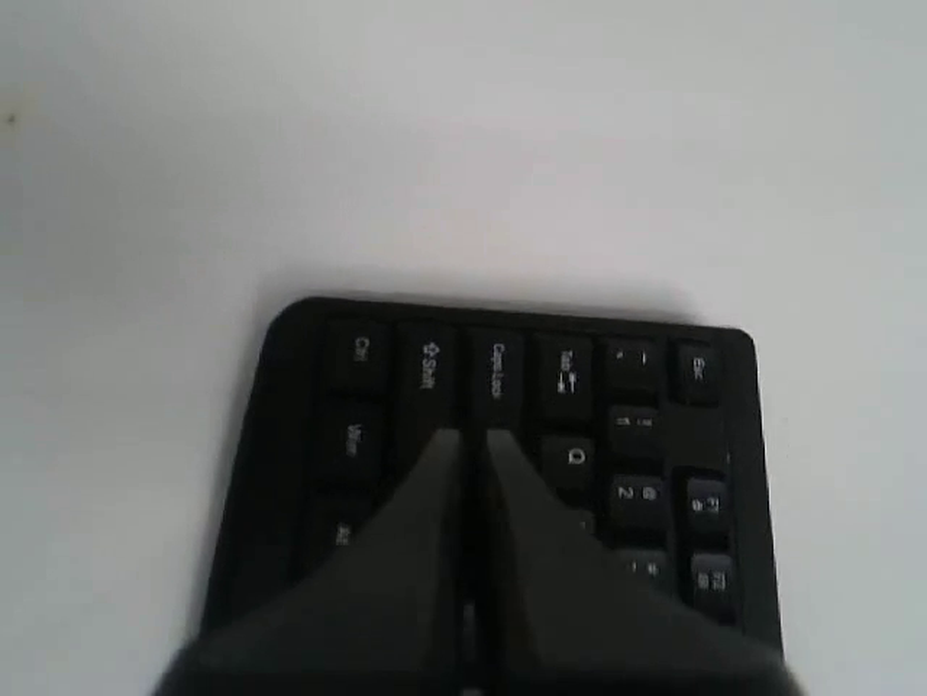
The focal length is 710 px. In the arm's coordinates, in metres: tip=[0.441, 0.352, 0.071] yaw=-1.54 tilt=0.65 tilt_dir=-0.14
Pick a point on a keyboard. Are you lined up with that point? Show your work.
Keyboard: pixel (632, 413)
Going straight down, the gripper lands at: (422, 521)
Error right in the image ≈ 0.054 m
Error up in the image ≈ 0.028 m
Image right, in the arm's axes = (cos(yaw), sin(yaw)) = (cos(-1.54), sin(-1.54)) = (0.031, -1.000)
Image up, in the arm's axes = (-sin(yaw), cos(yaw)) = (1.000, 0.031)
Move = error right * image right + error up * image up = 0.054 * (0.031, -1.000) + 0.028 * (1.000, 0.031) = (0.030, -0.053) m
Goal = tip + move = (0.441, 0.352) + (0.030, -0.053) = (0.471, 0.299) m
Length of the move = sqrt(0.030^2 + (-0.053)^2) = 0.061 m
Lined up (within 0.02 m)? 0.061 >= 0.02, so no
